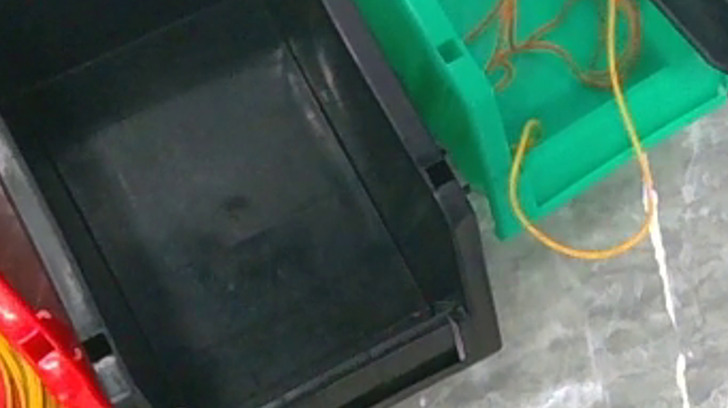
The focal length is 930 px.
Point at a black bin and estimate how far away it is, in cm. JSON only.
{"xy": [233, 189], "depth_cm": 35.0}
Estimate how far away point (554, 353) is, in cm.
36.0
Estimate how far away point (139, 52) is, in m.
0.35
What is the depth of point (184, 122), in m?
0.35
